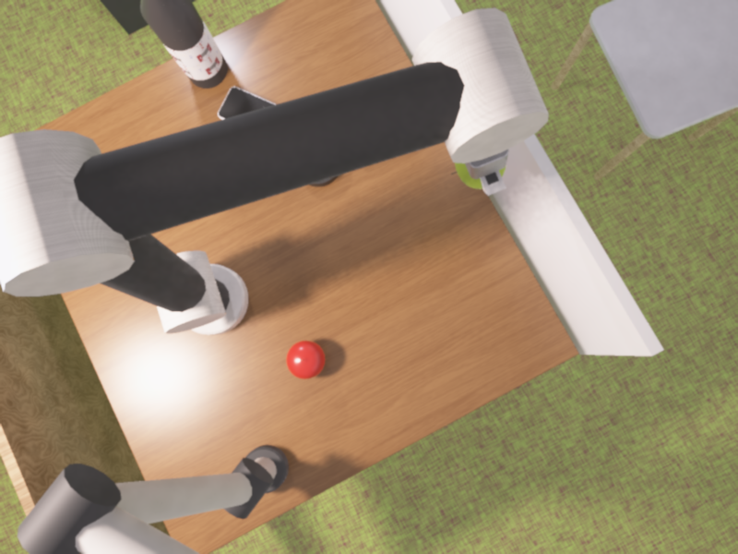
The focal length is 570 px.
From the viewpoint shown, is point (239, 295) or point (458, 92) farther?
point (239, 295)

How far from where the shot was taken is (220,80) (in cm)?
121.7

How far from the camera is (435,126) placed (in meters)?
0.56

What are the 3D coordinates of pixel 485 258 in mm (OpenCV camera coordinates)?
(236, -38, 1154)

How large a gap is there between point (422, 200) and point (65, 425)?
34.76 inches

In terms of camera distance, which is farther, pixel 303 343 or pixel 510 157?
pixel 303 343

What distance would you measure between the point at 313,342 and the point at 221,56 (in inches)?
24.54

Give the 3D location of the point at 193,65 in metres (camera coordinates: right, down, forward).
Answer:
(-0.347, -0.418, 1.125)

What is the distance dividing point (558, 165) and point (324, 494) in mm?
1465

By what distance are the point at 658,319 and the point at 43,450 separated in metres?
1.91

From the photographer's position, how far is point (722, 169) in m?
2.09

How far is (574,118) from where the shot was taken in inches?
84.21

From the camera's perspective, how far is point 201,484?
0.79m

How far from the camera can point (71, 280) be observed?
1.725ft

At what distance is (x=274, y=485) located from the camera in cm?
108.1

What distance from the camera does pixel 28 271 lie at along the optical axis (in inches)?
18.34

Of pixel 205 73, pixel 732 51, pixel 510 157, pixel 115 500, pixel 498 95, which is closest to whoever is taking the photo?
pixel 498 95

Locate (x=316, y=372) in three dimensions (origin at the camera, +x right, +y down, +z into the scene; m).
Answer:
(-0.100, 0.183, 1.090)

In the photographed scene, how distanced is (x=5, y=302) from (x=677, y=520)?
211.7cm

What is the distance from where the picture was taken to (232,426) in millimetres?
1133

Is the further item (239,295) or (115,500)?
(239,295)

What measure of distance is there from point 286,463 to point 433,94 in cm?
79.7

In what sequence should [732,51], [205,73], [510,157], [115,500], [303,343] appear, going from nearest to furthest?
1. [115,500]
2. [510,157]
3. [303,343]
4. [205,73]
5. [732,51]
